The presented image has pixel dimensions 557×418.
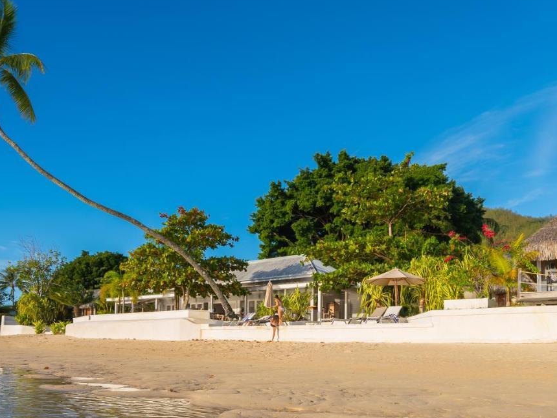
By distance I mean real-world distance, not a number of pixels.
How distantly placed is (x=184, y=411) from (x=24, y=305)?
32442 mm

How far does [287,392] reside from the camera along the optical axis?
27.2 feet

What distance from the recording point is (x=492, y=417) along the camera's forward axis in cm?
629

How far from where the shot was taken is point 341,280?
70.9 feet

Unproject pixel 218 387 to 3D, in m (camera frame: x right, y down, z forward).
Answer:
(-0.88, 2.65, 9.15)

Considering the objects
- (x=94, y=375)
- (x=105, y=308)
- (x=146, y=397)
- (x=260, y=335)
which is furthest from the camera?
(x=105, y=308)

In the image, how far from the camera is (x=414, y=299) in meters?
20.7

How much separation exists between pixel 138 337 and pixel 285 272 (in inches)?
300

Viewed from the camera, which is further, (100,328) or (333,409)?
(100,328)

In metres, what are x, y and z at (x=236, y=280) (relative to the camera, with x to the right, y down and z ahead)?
(-1.84, 3.18, 27.52)

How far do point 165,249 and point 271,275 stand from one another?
5793 millimetres

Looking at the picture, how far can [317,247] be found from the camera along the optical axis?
2207 centimetres

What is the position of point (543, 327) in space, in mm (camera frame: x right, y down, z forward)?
(6193, 2778, 14044)

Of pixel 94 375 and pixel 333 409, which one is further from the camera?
pixel 94 375

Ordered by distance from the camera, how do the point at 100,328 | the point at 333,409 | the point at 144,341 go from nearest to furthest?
the point at 333,409, the point at 144,341, the point at 100,328

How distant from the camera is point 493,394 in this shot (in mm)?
7560

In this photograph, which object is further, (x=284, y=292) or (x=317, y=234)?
(x=317, y=234)

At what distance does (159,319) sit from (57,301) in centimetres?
1695

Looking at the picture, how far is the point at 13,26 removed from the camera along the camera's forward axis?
23779mm

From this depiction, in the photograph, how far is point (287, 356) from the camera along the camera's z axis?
1417cm

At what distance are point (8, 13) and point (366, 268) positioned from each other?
1616cm

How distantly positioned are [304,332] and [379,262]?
4842 millimetres

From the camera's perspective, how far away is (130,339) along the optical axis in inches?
944
